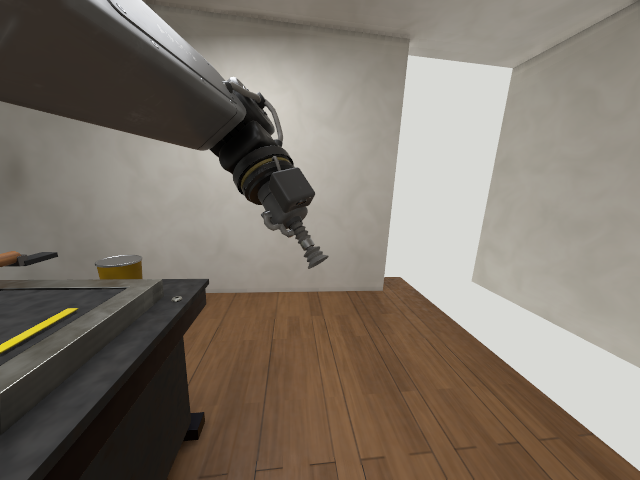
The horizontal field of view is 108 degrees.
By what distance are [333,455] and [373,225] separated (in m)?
2.294

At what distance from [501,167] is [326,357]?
3405mm

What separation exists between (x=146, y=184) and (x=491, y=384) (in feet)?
12.067

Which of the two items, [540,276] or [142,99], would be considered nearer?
[142,99]

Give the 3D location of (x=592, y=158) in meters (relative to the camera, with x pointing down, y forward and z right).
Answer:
(-0.786, 2.232, 2.630)

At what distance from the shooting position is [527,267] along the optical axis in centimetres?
282.7

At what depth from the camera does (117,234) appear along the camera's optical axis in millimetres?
2629

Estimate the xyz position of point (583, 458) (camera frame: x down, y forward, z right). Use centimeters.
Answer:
(115.6, 122.4, 139.4)

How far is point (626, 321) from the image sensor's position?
1991 millimetres

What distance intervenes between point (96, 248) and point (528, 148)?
525.0 cm

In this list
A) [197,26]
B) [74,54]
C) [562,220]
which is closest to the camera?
[74,54]

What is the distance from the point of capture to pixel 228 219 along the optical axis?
2.742 metres

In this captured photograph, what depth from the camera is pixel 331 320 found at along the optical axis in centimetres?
241.5

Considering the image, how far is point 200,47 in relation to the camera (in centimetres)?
234.4

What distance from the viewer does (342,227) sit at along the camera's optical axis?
2.934 m

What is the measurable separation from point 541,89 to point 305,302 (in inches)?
146.71

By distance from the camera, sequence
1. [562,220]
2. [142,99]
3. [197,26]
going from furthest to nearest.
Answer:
1. [562,220]
2. [197,26]
3. [142,99]

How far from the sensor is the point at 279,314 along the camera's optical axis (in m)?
2.486

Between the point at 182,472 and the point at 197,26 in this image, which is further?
the point at 197,26

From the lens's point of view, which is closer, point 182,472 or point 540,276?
point 182,472

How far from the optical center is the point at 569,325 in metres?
2.395

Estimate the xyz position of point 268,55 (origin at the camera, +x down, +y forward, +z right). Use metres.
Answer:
(-1.939, 2.431, -0.541)

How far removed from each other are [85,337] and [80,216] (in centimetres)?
283.0
